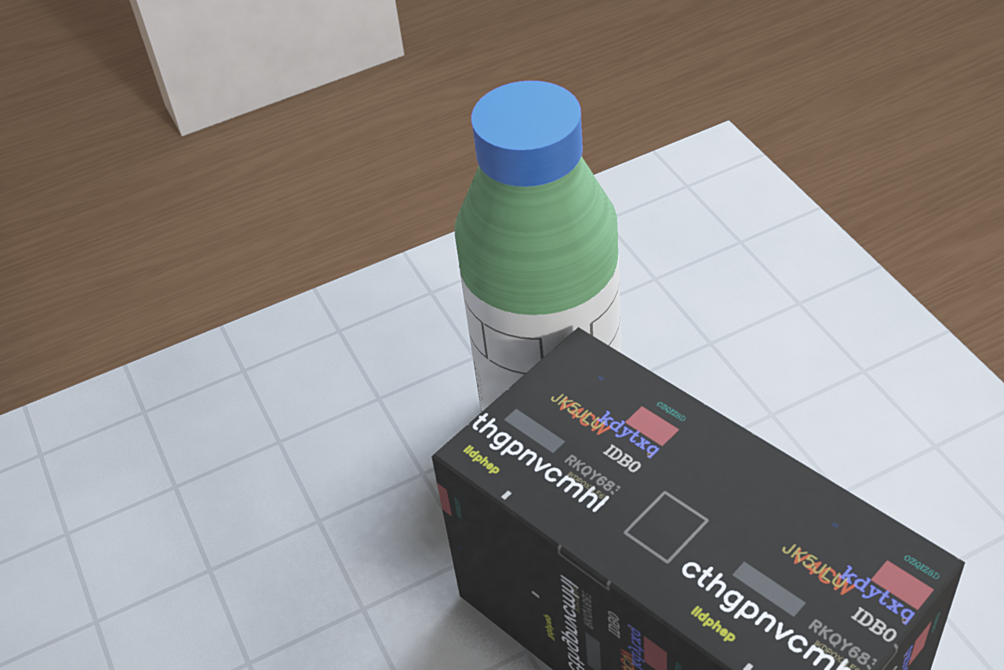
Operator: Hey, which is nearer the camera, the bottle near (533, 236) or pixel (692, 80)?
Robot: That would be the bottle near (533, 236).
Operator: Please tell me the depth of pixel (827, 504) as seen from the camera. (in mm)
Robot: The camera is 341 mm from pixel (827, 504).
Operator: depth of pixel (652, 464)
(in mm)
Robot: 354 mm.
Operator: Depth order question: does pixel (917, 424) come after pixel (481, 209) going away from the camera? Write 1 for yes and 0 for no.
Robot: 1
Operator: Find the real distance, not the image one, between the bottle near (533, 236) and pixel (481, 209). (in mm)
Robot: Around 17 mm.
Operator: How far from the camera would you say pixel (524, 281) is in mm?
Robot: Maybe 376 mm.
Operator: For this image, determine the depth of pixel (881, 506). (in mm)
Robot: About 427 mm.
